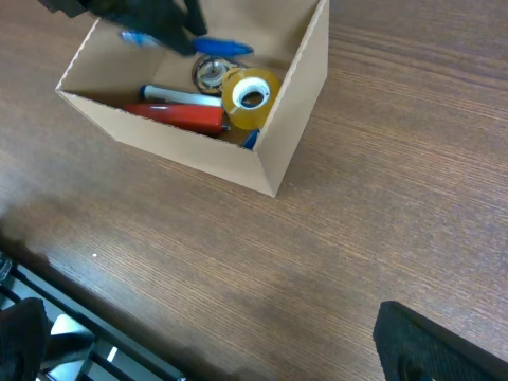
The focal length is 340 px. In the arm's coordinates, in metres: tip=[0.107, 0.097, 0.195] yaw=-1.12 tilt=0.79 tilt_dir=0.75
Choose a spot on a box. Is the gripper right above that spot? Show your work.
Box: at (280, 25)
Where the gripper would land: (283, 307)
Offset right in the picture ~ 0.016 m
Offset up in the picture ~ 0.230 m
Picture right, in the arm's axes = (cos(yaw), sin(yaw)) = (cos(-1.12), sin(-1.12)) = (0.436, -0.900)
Picture up, in the arm's axes = (-sin(yaw), cos(yaw)) = (0.900, 0.436)
Move = offset right * picture right + offset up * picture up = 0.016 * (0.436, -0.900) + 0.230 * (0.900, 0.436) = (0.214, 0.086) m
Goal = tip + move = (0.107, 0.097) + (0.214, 0.086) = (0.321, 0.183) m
Length of the move = sqrt(0.214**2 + 0.086**2) = 0.231 m
Lined up (within 0.02 m)? 0.231 >= 0.02, so no
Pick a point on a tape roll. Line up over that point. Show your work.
Tape roll: at (250, 84)
Where the gripper would land: (283, 307)
Offset right in the picture ~ -0.017 m
Offset up in the picture ~ 0.198 m
Picture right, in the arm's axes = (cos(yaw), sin(yaw)) = (cos(-1.12), sin(-1.12)) = (0.436, -0.900)
Picture up, in the arm's axes = (-sin(yaw), cos(yaw)) = (0.900, 0.436)
Move = offset right * picture right + offset up * picture up = -0.017 * (0.436, -0.900) + 0.198 * (0.900, 0.436) = (0.171, 0.102) m
Goal = tip + move = (0.107, 0.097) + (0.171, 0.102) = (0.278, 0.199) m
Length of the move = sqrt(0.171**2 + 0.102**2) = 0.199 m
Lined up before moving (within 0.02 m)? 0.199 >= 0.02, so no
